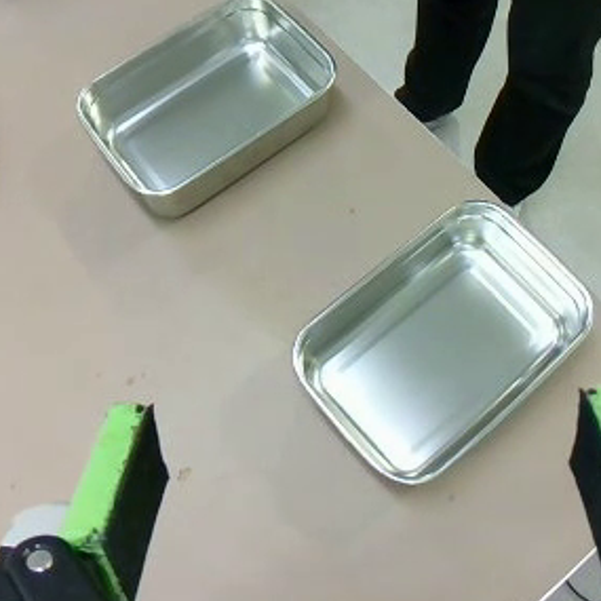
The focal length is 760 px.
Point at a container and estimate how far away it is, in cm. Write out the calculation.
Position in the image: (446, 340)
Edge pixels: (337, 429), (550, 253)
Size in pixels = √((550 − 337)² + (429 − 253)²) = 276 px
Real size ≈ 18.8 cm
Depth = focal length × real size ÷ size in pixels = 760 × 18.8 ÷ 276 = 51.8 cm
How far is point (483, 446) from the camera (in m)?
0.502
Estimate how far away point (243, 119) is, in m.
0.621
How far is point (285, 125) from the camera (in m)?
0.574
